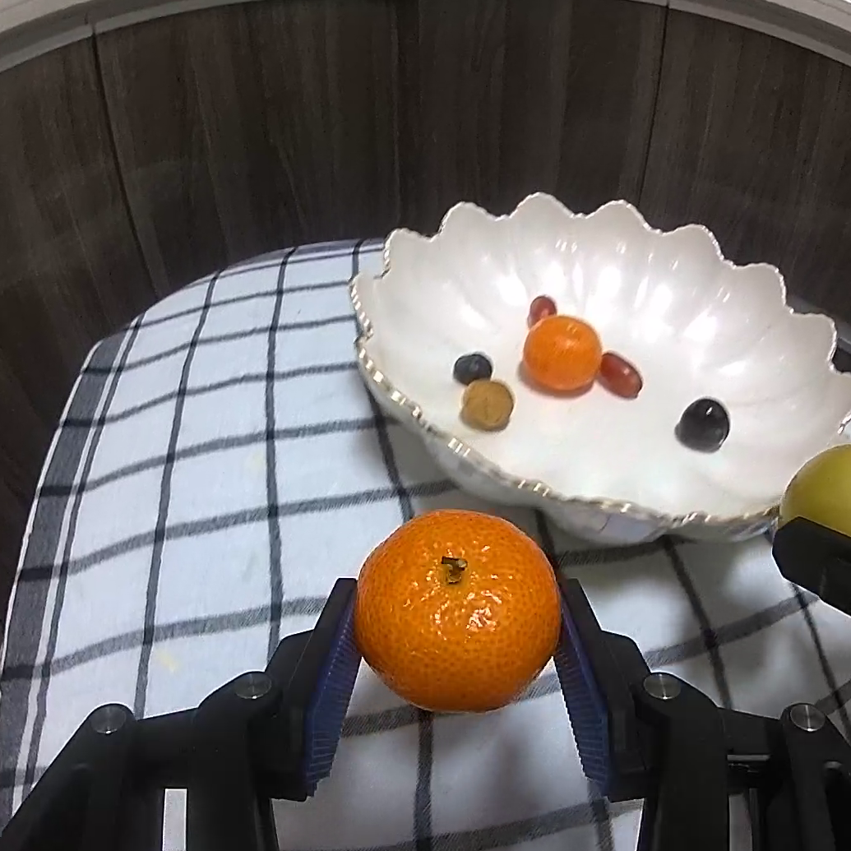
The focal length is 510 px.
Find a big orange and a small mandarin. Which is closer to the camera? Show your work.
Big orange: at (455, 621), depth ≈ 9.0 cm
Small mandarin: at (565, 349), depth ≈ 26.4 cm
Depths: 9.0 < 26.4
Answer: big orange
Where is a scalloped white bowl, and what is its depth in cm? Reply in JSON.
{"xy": [701, 324], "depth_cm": 32.1}
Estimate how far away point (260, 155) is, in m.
0.498
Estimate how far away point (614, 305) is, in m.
0.343
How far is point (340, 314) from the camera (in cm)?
34.7
